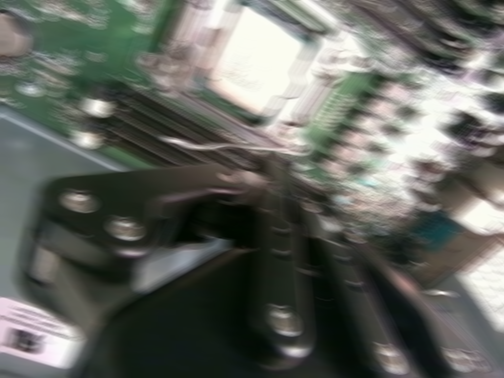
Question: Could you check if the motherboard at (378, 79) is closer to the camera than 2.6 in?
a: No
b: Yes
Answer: a

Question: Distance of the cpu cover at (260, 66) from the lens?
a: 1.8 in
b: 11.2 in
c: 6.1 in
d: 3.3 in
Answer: c

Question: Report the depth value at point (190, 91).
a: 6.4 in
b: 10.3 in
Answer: a

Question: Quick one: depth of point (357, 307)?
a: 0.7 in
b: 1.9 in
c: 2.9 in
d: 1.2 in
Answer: c

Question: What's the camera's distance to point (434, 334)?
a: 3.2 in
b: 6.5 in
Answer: a

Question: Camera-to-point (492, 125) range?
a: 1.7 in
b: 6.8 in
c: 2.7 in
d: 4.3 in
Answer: b

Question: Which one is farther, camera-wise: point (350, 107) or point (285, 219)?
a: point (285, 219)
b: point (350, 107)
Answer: b

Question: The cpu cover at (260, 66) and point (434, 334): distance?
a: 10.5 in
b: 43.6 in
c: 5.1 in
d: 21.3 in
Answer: c

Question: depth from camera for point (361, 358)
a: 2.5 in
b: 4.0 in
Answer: a

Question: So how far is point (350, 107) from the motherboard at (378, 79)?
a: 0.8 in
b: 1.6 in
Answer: a

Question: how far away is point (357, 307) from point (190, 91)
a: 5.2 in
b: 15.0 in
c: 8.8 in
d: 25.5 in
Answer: a

